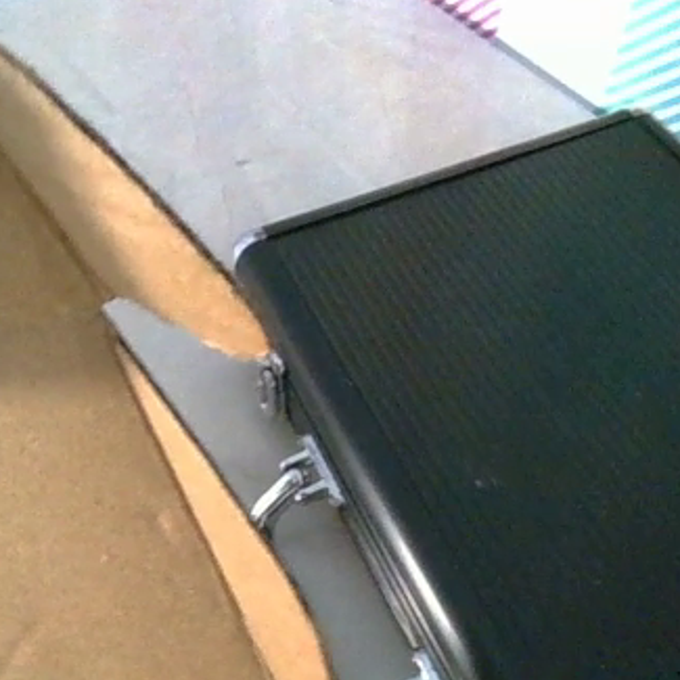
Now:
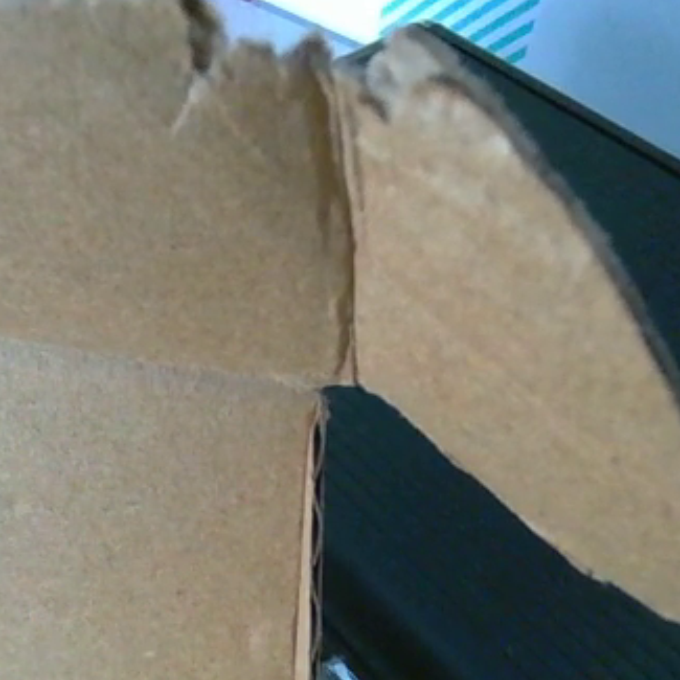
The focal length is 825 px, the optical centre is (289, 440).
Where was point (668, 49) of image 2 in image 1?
out of view
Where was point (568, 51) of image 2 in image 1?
out of view
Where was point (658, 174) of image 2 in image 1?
out of view
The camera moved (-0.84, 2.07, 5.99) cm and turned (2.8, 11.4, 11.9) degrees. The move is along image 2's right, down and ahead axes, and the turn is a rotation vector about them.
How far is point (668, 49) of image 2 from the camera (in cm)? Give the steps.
Same point in image 1: out of view, so can't triangulate
Depth by eye ≈ 34.8 cm
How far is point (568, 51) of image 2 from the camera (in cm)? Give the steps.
Same point in image 1: out of view, so can't triangulate
Depth by eye ≈ 37.9 cm
